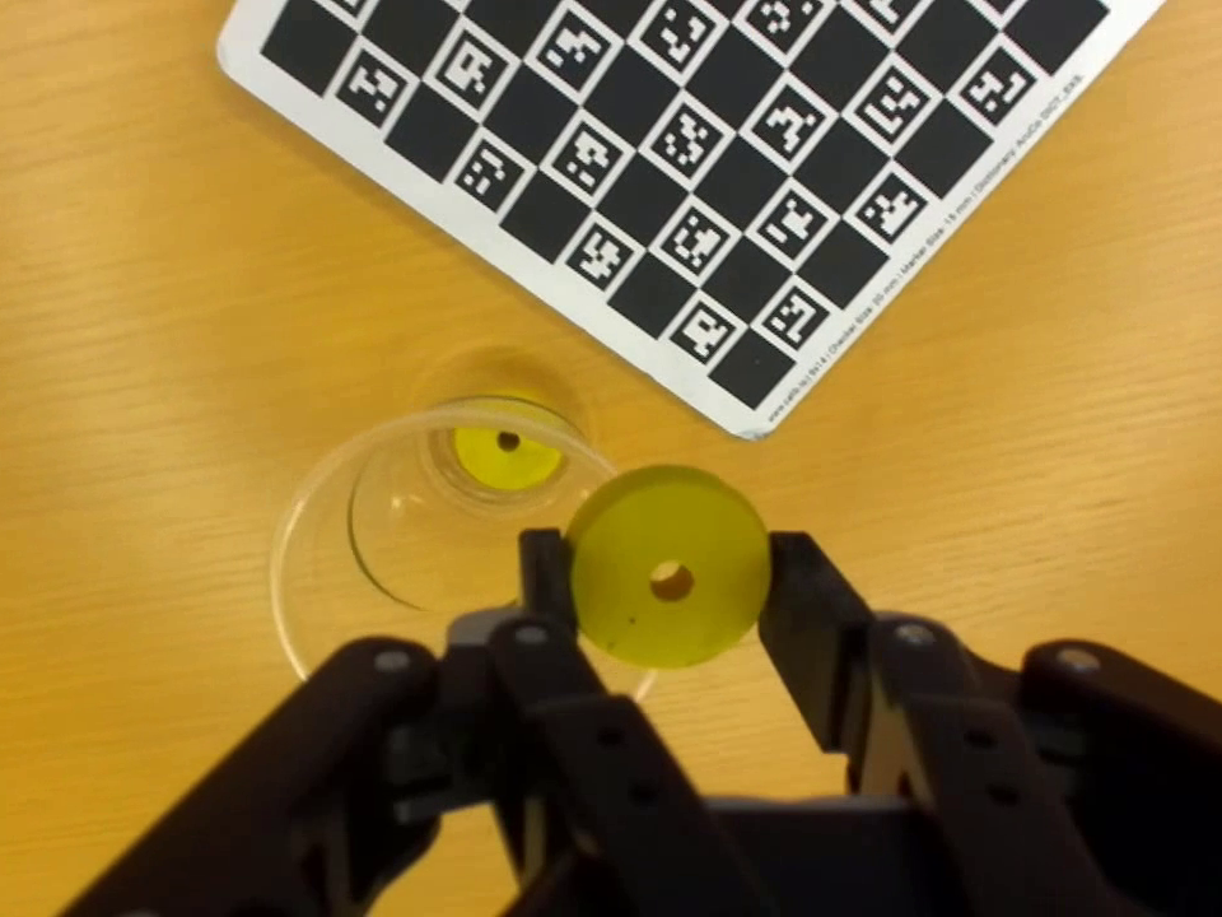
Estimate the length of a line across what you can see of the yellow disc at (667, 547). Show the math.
True size ≈ 3.7 cm
Edges: (659, 466), (681, 668)
Size in pixels = sqrt((681 - 659)^2 + (668 - 466)^2) = 203 px
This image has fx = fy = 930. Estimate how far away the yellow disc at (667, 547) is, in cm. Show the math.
Depth = focal length * true size / size in pixels = 930 * 3.7 / 203 = 17.0 cm
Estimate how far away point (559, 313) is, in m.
0.30
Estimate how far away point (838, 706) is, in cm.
13.6
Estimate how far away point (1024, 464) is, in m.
0.31
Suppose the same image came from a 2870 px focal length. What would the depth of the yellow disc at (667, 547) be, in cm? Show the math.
Depth = focal length * true size / size in pixels = 2870 * 3.7 / 203 = 52.3 cm
